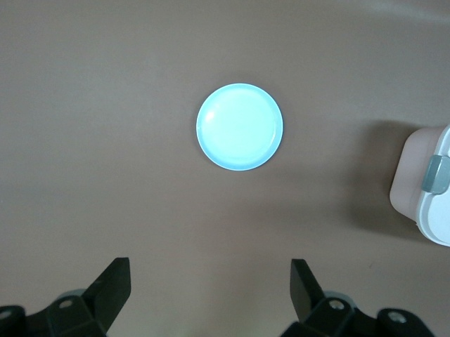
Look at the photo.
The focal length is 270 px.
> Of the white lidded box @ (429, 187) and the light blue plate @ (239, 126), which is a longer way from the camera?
the light blue plate
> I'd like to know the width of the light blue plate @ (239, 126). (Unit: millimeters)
186 millimeters
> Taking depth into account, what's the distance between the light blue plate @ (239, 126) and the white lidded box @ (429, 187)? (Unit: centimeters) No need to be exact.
37 centimeters
